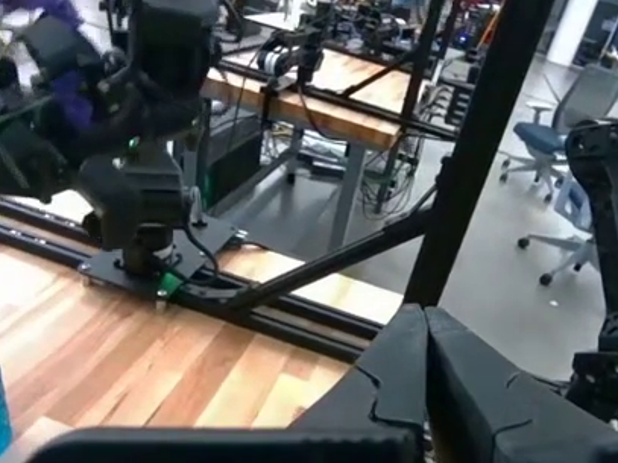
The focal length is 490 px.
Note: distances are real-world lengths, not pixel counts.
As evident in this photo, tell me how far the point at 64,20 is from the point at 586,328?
255.7 centimetres

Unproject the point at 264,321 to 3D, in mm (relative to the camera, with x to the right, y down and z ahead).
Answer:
(-55, 118, 658)

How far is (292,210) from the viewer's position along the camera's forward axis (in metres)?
2.586

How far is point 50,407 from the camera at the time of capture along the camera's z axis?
0.519 meters

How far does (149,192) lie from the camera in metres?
0.615

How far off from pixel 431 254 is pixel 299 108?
1149 millimetres

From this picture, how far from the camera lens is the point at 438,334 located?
8.7cm

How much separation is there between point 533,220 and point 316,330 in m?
3.125

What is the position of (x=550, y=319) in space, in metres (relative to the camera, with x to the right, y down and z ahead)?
(1.204, 0.441, 2.296)

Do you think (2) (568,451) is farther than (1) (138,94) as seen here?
No

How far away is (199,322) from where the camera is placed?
2.162 feet

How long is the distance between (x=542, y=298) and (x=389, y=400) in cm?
271.4

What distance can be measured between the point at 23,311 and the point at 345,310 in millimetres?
401

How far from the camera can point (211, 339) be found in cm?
63.7

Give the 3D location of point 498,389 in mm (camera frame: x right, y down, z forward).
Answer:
(27, 22, 65)

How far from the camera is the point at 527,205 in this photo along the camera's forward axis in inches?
140.58

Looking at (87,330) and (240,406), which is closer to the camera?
(240,406)

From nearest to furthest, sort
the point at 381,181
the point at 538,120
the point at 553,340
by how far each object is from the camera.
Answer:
the point at 553,340 < the point at 381,181 < the point at 538,120

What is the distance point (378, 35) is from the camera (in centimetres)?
238.6

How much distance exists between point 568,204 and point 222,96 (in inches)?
76.09

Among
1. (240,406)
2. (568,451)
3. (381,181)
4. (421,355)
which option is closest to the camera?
(568,451)

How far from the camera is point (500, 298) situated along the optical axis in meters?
2.391

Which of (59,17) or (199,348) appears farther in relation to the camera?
(199,348)
